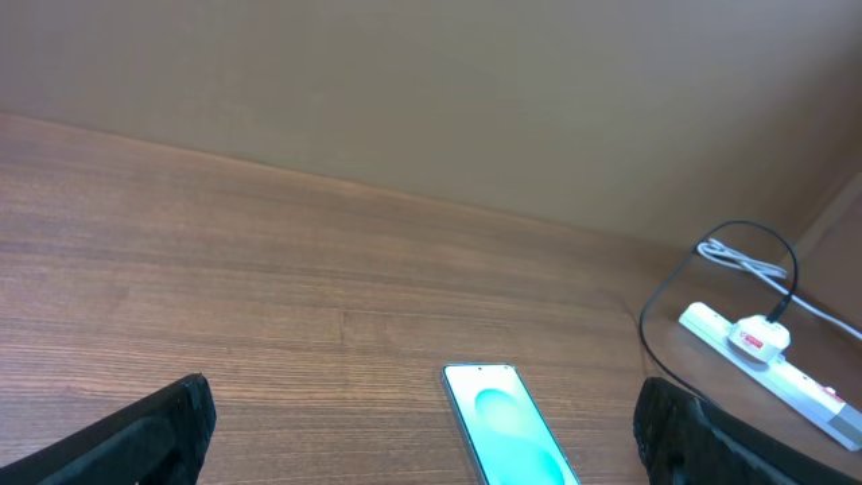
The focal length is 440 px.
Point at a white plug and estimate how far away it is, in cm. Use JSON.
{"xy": [758, 336], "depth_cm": 49.3}
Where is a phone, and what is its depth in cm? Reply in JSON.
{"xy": [519, 457], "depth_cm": 30.2}
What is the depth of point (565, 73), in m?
0.61
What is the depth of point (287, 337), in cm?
33.8
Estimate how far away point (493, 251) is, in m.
0.58
